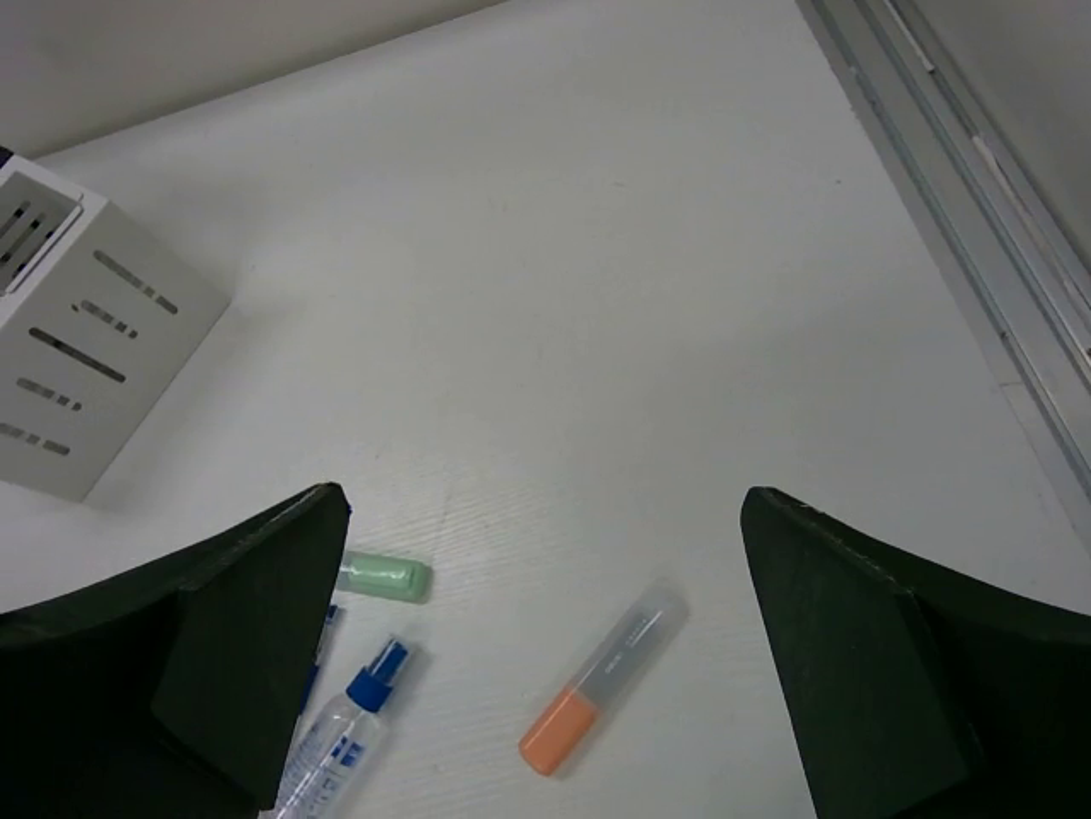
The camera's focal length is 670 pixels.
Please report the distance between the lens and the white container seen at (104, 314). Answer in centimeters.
roughly 44.7 cm
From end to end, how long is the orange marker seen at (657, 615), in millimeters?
roughly 120 mm
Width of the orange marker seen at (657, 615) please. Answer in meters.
roughly 0.025 m
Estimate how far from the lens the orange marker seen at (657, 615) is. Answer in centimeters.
roughly 37.9 cm
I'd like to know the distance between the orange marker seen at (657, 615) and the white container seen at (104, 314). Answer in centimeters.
roughly 40.7 cm
